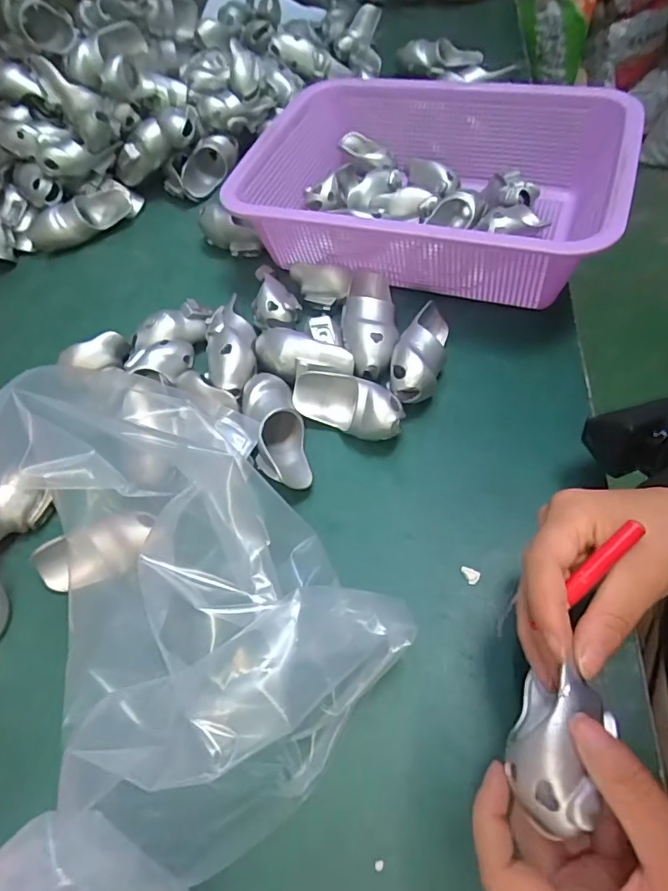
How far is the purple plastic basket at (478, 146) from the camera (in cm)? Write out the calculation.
Edge pixels: (225, 180), (628, 220)
True size ≈ 35.2 cm
Size in pixels = sqrt((628 - 225)^2 + (220 - 180)^2) = 405 px
Focal length ≈ 540 px
Distance = focal length * true size / size in pixels = 540 * 35.2 / 405 = 46.9 cm
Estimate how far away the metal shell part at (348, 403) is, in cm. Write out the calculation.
Edge pixels: (293, 386), (401, 423)
True size ≈ 7.9 cm
Size in pixels = sqrt((401 - 293)^2 + (423 - 386)^2) = 114 px
Distance = focal length * true size / size in pixels = 540 * 7.9 / 114 = 37.4 cm
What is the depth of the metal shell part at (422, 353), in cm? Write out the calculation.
Edge pixels: (434, 303), (402, 403)
True size ≈ 7.8 cm
Size in pixels = sqrt((434 - 402)^2 + (403 - 303)^2) = 105 px
Distance = focal length * true size / size in pixels = 540 * 7.8 / 105 = 40.1 cm
